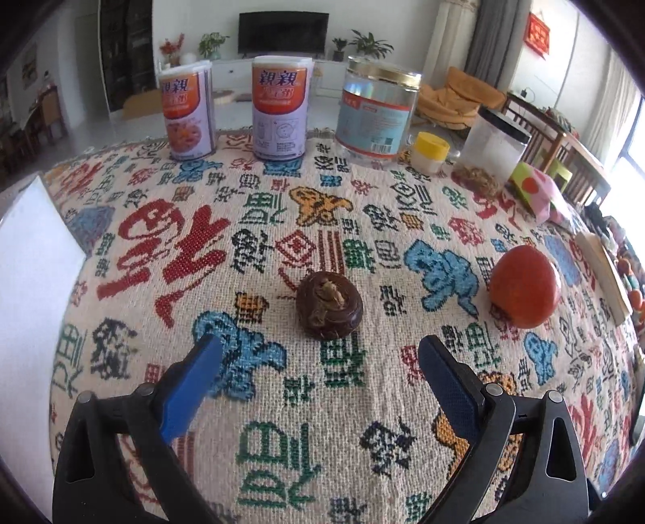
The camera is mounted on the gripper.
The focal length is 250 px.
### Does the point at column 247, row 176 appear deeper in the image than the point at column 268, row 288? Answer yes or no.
Yes

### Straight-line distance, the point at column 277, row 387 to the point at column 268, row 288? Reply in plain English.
The point at column 277, row 387 and the point at column 268, row 288 are 66 millimetres apart.

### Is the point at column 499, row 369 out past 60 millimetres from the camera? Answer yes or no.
Yes

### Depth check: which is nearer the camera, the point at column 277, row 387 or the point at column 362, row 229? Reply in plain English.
Out of the point at column 277, row 387 and the point at column 362, row 229, closest to the camera is the point at column 277, row 387.

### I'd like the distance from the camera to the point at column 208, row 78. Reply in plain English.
The distance from the camera to the point at column 208, row 78 is 196 millimetres.

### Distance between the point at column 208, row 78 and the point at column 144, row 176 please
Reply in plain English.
A string stretched from the point at column 208, row 78 to the point at column 144, row 176 would measure 138 millimetres.

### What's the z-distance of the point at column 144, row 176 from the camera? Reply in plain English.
The distance from the camera to the point at column 144, row 176 is 234 millimetres.

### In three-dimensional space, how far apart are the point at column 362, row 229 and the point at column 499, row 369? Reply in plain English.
The 3D distance between the point at column 362, row 229 and the point at column 499, row 369 comes to 165 millimetres.

